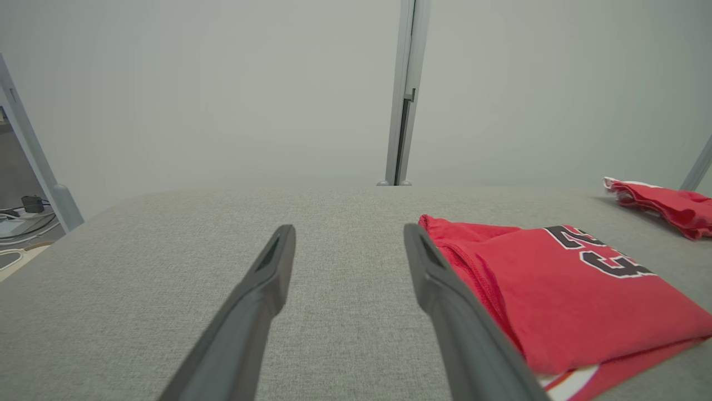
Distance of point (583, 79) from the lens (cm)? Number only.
72.5

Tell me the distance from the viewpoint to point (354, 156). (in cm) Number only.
79.0

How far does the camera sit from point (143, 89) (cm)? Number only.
65.0

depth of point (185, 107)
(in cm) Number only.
68.0

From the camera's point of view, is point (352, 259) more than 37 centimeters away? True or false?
false

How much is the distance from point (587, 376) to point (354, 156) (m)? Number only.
0.692

